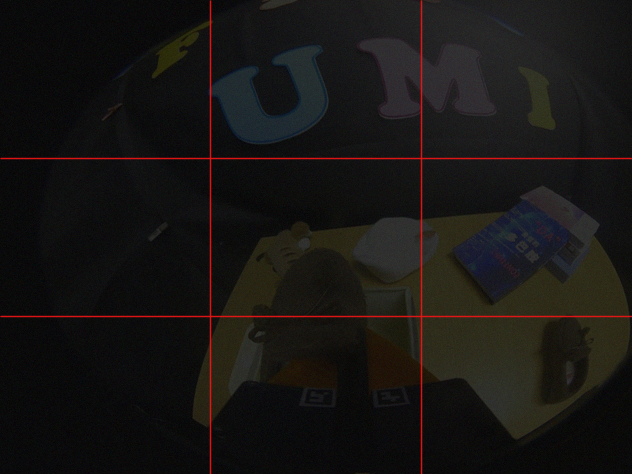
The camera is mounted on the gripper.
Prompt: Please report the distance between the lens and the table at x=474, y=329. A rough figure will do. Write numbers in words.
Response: Two hundred eighty-five millimetres.

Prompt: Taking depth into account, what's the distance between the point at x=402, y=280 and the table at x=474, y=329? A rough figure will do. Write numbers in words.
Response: Two hundred five millimetres.

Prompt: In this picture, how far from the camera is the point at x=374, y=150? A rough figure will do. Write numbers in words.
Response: Five hundred seventeen millimetres.

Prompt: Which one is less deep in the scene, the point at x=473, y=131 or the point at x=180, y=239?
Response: The point at x=473, y=131.

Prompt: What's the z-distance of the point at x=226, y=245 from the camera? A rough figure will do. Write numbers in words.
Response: Eight hundred seventy-six millimetres.

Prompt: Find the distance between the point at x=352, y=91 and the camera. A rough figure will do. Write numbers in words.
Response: Four hundred eleven millimetres.

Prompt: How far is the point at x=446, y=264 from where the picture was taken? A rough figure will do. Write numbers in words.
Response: Four hundred twenty-eight millimetres.

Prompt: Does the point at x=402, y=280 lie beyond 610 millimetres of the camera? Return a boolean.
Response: False

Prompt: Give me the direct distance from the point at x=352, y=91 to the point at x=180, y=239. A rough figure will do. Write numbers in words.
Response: Eight hundred seventy-six millimetres.

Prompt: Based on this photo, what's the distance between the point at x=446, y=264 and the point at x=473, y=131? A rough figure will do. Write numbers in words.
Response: Four hundred thirty-six millimetres.

